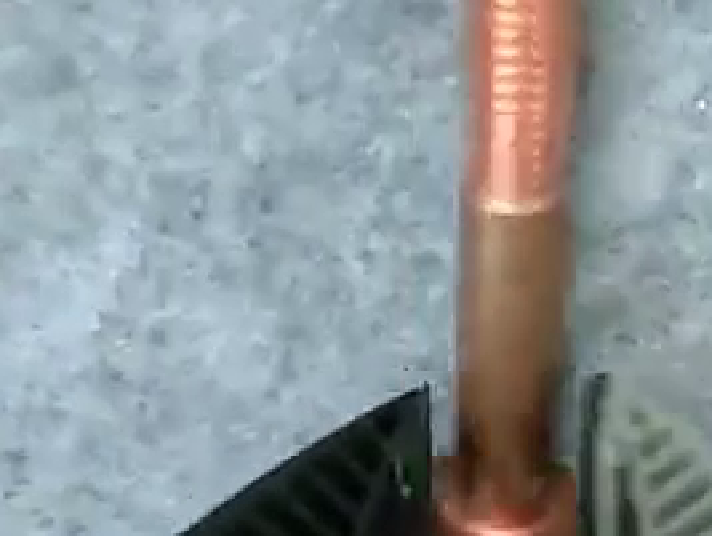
farther of the point at (57,521) and the copper bolt @ (518,137) ... The point at (57,521).
direct distance the copper bolt @ (518,137)–the point at (678,486) ... 3.4cm.
depth to the point at (241,252) ... 11.3cm.
spatial distance the point at (241,252) to the point at (457,9) ... 3.1cm.
closer to viewer the point at (670,382) vs the point at (457,9) ... The point at (457,9).
the point at (678,486) depth ... 10.5cm.
